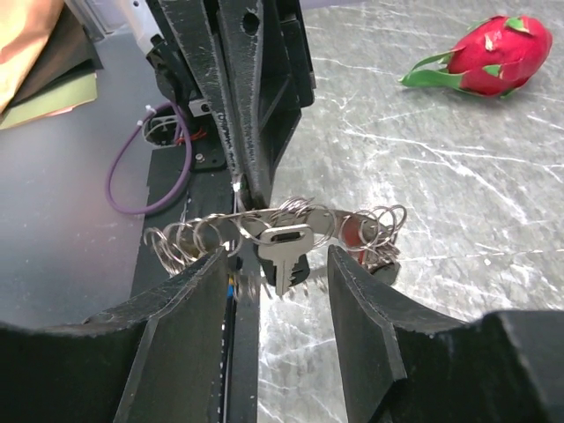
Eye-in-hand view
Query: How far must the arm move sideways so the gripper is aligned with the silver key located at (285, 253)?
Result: Right 0.4 centimeters.
